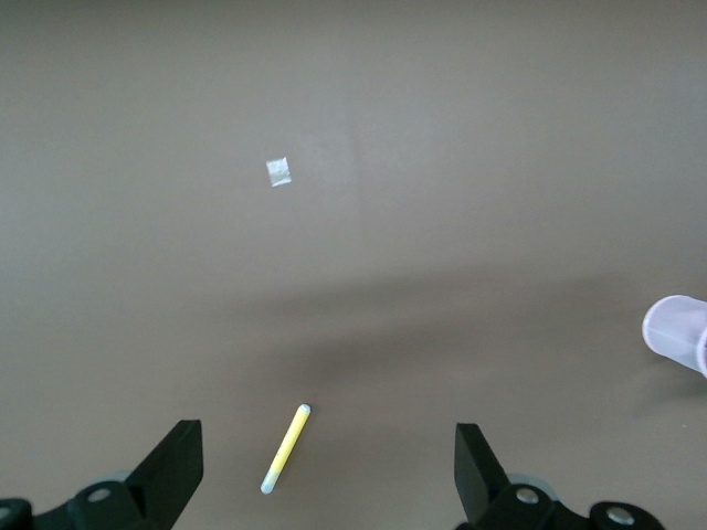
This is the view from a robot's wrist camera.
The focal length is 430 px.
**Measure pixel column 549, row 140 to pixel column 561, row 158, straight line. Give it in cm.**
2.6 centimeters

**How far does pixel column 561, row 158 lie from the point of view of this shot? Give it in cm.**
51.1 centimeters

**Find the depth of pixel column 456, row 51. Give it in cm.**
49.3 centimeters

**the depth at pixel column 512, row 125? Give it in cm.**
50.5 centimeters

